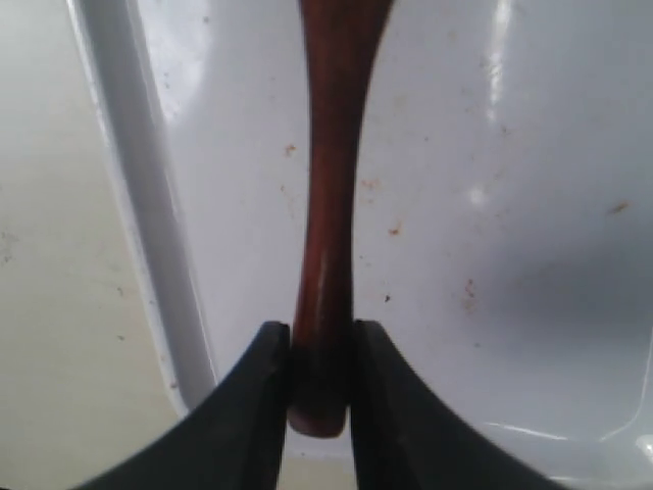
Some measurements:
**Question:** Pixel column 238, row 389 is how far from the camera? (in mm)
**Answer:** ~85 millimeters.

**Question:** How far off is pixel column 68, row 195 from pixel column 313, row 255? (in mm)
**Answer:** ~136 millimeters.

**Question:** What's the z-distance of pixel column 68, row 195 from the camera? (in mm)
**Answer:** ~194 millimeters.

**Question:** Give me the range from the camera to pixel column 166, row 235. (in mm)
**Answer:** ~188 millimeters.

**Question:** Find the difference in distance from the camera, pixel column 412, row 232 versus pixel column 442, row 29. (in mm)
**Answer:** ~24 millimeters.

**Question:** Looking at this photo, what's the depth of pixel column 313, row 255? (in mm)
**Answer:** ~100 millimeters.

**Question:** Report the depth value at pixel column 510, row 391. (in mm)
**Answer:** ~182 millimeters.

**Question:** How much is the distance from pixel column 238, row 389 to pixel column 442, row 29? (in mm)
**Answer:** ~112 millimeters.

